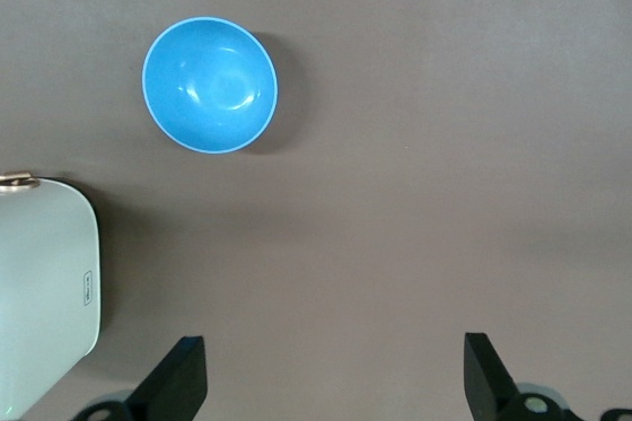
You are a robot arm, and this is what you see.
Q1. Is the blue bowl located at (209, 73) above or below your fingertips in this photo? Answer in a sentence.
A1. In the photo, the blue bowl located at (209, 73) is above the fingertips.

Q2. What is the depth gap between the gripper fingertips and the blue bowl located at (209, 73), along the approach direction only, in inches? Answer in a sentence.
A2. The approach depth from the fingertips to the blue bowl located at (209, 73) is about 12.9 inches.

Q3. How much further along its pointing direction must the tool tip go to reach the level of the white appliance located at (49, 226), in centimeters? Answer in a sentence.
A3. Counting only the direction the gripper points, the white appliance located at (49, 226) is ahead of the jaw tips by 27.5 centimeters.

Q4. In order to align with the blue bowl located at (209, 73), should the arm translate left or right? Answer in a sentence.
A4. To center on the blue bowl located at (209, 73), the arm must translate left.

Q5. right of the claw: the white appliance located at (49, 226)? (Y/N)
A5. N

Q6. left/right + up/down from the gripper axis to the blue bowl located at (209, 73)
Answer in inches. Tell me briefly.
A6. Move the gripper 6.3 inches left and 5.8 inches up.

